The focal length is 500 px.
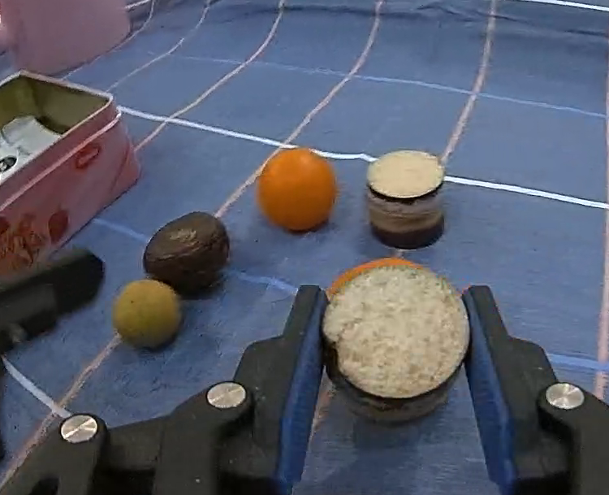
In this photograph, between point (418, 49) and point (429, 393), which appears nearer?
point (429, 393)

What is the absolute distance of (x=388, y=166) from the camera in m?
0.210

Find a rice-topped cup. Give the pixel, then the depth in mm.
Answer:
(393, 340), 107 mm

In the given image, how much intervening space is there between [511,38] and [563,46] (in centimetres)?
3.8

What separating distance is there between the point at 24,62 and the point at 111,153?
282 mm

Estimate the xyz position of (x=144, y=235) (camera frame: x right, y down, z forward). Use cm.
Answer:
(-8.0, -0.4, 24.0)

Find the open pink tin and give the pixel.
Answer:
[3,173]

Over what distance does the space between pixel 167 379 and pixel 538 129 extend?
234 mm

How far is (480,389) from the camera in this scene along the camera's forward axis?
92 millimetres

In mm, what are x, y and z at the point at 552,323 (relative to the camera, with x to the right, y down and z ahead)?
(91, 31, 170)

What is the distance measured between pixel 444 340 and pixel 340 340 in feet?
0.075

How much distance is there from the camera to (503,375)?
8.5 centimetres

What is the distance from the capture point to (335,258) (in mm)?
214

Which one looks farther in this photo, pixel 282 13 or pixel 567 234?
pixel 282 13

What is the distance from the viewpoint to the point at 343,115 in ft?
0.966

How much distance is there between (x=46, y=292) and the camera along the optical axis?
0.411 feet

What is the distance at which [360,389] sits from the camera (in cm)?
10.4

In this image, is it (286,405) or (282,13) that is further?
(282,13)

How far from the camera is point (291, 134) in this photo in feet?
0.945
